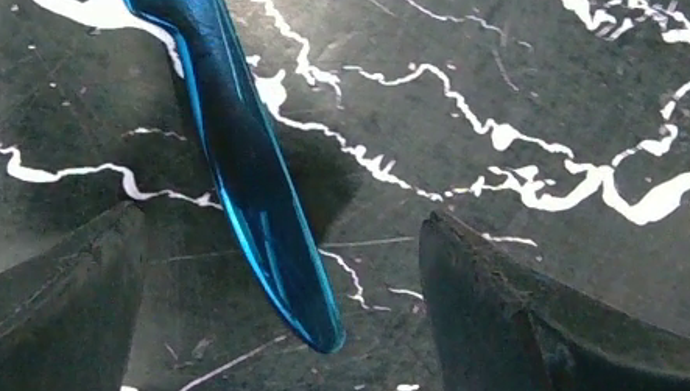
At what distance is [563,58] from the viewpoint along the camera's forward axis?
183 millimetres

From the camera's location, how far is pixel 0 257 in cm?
14.1

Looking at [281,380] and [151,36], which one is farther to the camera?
[281,380]

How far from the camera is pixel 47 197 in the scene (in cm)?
14.0

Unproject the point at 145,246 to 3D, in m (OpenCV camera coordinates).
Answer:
(-0.045, 0.011, 0.148)

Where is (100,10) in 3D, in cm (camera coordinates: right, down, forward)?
(-4.9, -3.7, 12.9)

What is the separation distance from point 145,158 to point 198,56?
2.6 centimetres

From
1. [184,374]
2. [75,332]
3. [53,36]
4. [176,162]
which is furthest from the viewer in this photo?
[184,374]

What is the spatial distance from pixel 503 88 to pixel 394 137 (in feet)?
0.11

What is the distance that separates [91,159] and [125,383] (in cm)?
6.0

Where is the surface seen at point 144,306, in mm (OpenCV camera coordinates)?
(-48, 26, 160)

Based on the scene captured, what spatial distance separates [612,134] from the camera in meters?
0.20

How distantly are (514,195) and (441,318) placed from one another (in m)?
0.07

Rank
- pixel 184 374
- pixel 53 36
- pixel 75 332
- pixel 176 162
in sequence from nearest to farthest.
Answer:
pixel 75 332 → pixel 53 36 → pixel 176 162 → pixel 184 374

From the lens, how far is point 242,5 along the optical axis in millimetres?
141

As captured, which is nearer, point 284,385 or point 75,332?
point 75,332

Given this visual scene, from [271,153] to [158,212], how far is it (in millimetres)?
29

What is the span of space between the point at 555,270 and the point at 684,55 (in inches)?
2.90

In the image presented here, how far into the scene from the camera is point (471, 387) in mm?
112

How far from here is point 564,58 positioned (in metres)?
0.18

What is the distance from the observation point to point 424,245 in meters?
0.15

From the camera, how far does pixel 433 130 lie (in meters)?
0.17

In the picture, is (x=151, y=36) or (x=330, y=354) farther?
(x=330, y=354)
